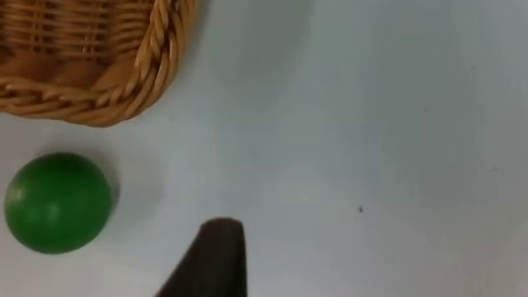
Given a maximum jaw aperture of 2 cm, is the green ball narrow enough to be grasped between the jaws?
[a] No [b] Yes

[a]

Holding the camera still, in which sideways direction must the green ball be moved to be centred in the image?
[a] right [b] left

[a]

